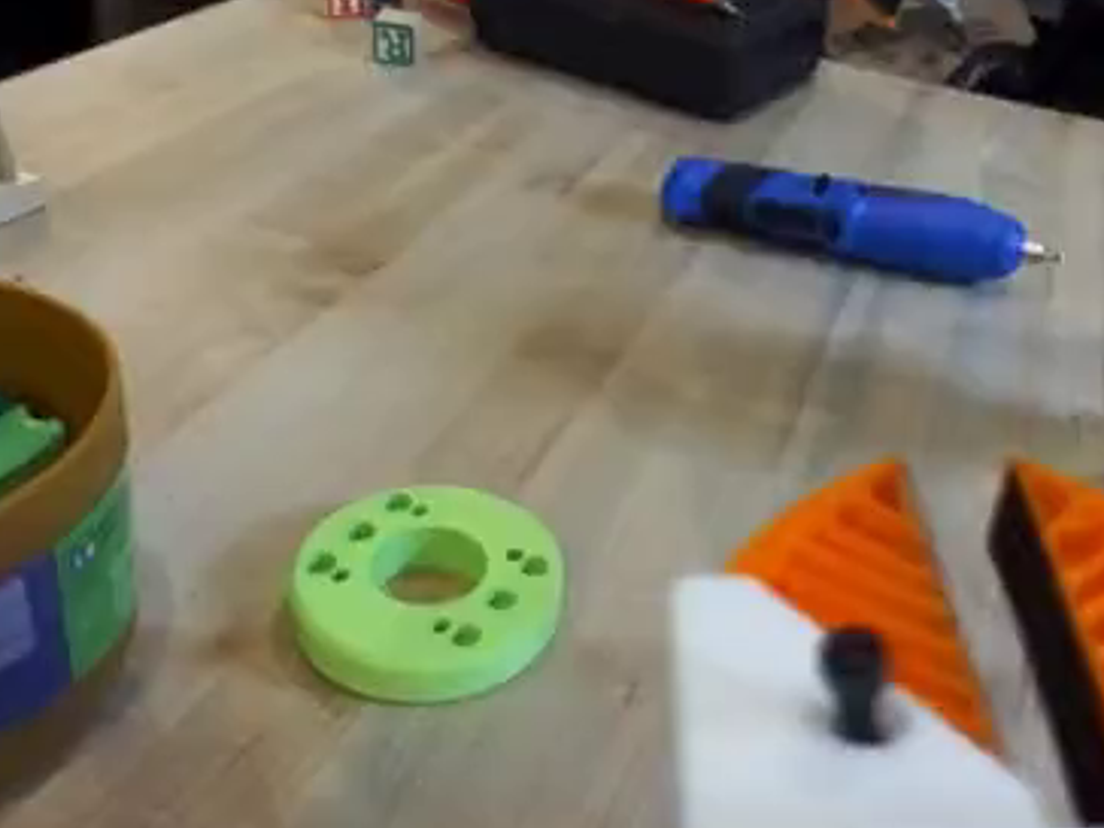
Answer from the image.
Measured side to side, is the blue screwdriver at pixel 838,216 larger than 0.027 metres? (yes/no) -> yes
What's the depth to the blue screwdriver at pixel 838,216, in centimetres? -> It's 61.6 centimetres away.
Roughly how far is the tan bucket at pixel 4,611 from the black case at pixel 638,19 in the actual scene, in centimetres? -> Roughly 62.0 centimetres.
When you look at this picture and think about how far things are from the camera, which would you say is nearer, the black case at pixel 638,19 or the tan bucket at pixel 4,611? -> Looks like the tan bucket.
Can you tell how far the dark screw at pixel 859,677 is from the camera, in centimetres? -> Looks like 10.7 centimetres.
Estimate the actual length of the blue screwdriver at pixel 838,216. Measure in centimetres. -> 24.0 centimetres end to end.
